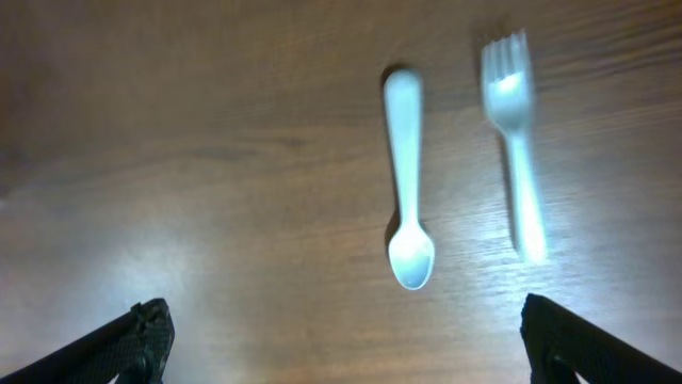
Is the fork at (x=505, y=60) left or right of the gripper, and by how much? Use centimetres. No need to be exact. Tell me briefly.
Close to 10 cm to the right.
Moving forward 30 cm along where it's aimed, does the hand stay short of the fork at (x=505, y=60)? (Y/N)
N
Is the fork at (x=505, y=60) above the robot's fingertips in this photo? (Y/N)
Y.
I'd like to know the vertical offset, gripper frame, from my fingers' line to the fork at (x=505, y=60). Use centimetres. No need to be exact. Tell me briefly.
Looks like 6 cm up.
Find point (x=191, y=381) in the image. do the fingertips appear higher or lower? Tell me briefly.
In the image, the fingertips appear higher than point (x=191, y=381).
